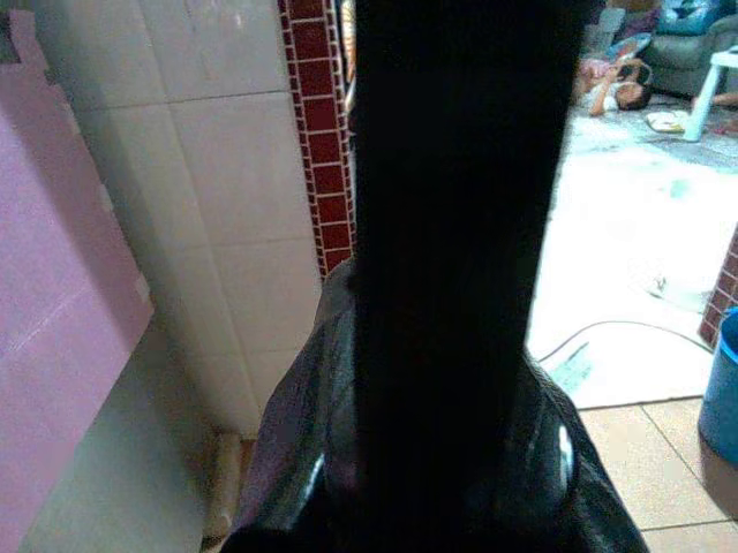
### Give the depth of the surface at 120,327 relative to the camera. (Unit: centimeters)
62.2 centimeters.

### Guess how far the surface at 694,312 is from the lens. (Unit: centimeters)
130.0 centimeters.

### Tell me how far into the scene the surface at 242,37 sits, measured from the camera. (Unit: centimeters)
64.0 centimeters.

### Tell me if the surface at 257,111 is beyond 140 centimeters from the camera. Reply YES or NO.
NO.

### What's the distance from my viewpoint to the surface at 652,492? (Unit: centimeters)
88.7 centimeters.

